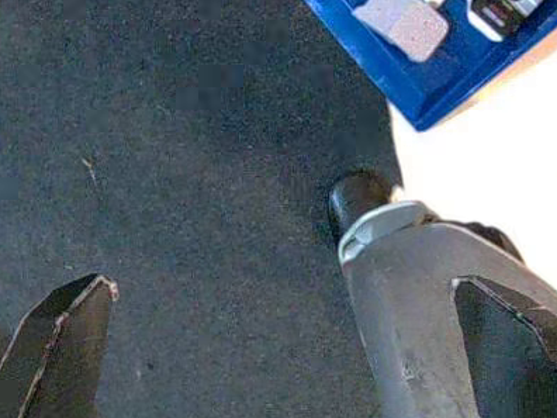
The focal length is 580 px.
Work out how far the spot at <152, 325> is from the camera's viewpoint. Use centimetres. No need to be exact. 68 centimetres
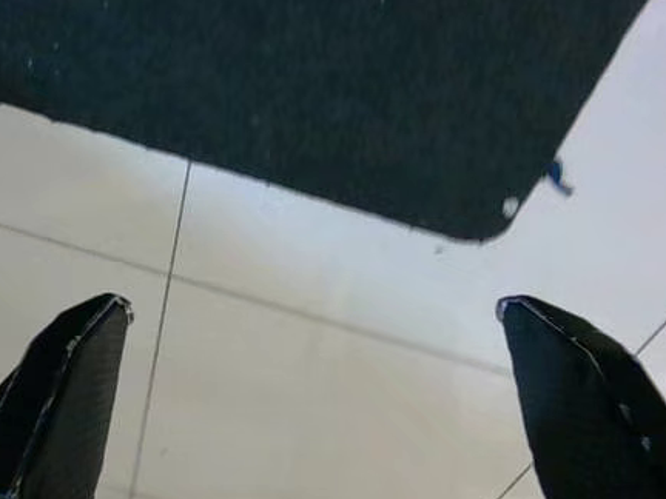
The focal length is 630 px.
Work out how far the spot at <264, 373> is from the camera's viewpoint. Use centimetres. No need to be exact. 86 centimetres
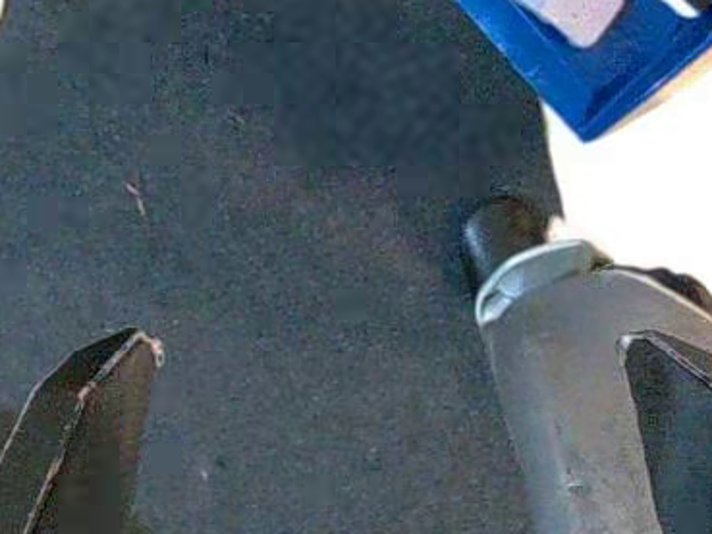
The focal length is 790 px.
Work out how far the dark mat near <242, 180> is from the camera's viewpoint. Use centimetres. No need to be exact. 65 centimetres
